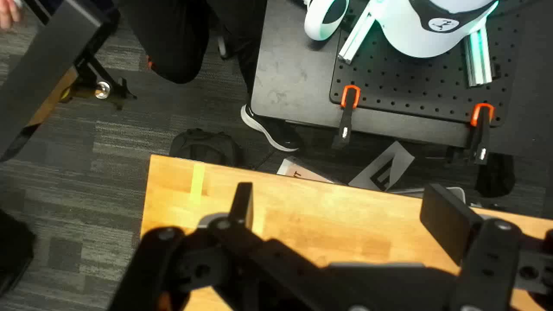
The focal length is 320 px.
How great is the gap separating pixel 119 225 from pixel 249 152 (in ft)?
2.431

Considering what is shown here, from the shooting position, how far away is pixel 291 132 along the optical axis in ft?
4.666

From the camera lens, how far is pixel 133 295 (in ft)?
0.268

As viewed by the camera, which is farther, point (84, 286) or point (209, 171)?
point (84, 286)

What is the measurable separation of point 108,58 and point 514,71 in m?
1.609

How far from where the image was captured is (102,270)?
1.563 m

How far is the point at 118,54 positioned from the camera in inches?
60.05

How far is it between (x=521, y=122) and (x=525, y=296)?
348 mm

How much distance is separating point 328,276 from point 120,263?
1.732 m

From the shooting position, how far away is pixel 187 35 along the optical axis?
0.892 meters

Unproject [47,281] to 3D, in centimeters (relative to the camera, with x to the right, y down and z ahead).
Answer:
(-116.5, 62.9, 160.7)

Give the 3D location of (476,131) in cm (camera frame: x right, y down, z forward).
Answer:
(33.9, -4.3, 54.3)

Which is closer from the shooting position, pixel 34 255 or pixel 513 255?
pixel 513 255

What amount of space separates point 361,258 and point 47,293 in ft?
5.613

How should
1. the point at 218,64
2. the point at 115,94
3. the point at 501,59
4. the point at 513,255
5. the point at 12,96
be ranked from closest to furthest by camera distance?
the point at 513,255 → the point at 12,96 → the point at 115,94 → the point at 501,59 → the point at 218,64

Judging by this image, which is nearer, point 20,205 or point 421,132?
point 421,132

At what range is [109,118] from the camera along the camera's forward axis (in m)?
1.539

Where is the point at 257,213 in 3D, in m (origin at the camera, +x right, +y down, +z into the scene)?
(-0.044, 0.122, 0.689)

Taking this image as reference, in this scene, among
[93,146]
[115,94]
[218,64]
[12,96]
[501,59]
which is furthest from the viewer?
[93,146]

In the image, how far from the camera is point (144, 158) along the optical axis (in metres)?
1.522

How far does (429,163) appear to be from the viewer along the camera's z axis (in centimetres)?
135.3

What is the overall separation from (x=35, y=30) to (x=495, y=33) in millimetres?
1953

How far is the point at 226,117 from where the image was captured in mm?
1465
